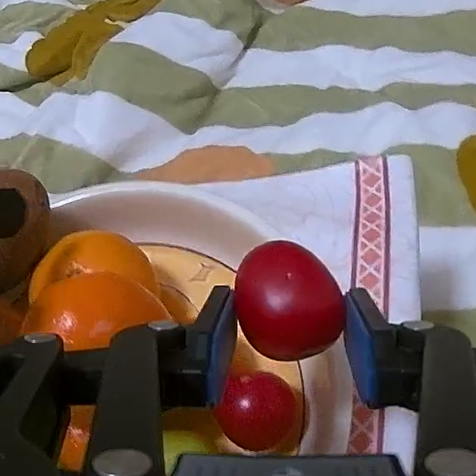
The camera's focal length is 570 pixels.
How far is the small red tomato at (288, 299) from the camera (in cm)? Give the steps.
Real size ≈ 3.1 cm
Edges: (276, 241), (300, 358)
Apparent size = sqrt((300 - 276)^2 + (358 - 241)^2) = 119 px
Distance = focal length * real size / apparent size = 570 * 3.1 / 119 = 14.8 cm
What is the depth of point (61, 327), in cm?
17.1
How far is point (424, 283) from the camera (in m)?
0.397
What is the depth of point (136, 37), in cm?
61.6
